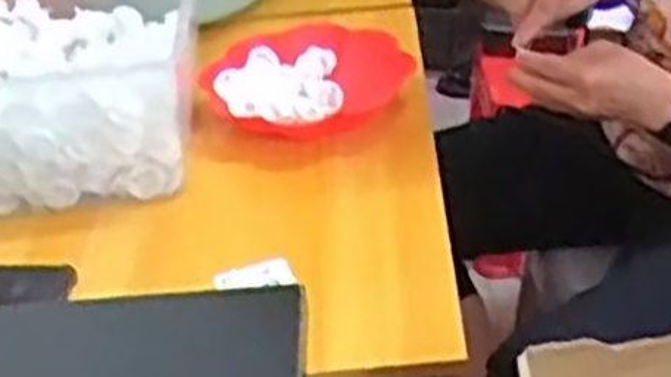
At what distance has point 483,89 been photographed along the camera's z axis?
65.31 inches

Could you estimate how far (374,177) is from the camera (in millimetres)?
938

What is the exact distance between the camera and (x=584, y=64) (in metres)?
0.93

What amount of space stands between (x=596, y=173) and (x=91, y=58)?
0.53 metres

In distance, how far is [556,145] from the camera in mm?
1138

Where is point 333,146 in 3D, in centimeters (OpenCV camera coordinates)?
(-0.2, -3.8, 99.5)

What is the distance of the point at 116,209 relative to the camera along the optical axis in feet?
3.15

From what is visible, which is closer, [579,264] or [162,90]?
[162,90]

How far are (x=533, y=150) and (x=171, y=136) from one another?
41.1cm

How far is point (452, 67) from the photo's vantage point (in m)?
2.14

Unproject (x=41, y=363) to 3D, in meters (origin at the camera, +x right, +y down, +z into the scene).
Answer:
(-0.116, 0.069, 0.447)

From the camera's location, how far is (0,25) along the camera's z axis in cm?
112.1

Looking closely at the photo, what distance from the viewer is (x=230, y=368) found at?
433 mm

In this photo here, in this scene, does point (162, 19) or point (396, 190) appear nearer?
point (396, 190)

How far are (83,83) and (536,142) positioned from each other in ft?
1.60

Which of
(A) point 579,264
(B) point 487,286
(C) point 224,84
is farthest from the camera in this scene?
(B) point 487,286

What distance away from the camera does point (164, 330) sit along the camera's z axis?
45.4 cm

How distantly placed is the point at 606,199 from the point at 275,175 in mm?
359

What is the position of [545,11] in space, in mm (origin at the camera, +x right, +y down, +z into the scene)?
(190, -160, 977)

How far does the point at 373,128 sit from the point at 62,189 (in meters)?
0.28

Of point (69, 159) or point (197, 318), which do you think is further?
point (69, 159)

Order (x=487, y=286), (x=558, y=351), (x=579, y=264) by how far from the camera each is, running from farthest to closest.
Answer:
(x=487, y=286)
(x=579, y=264)
(x=558, y=351)

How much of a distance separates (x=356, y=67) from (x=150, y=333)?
0.69m
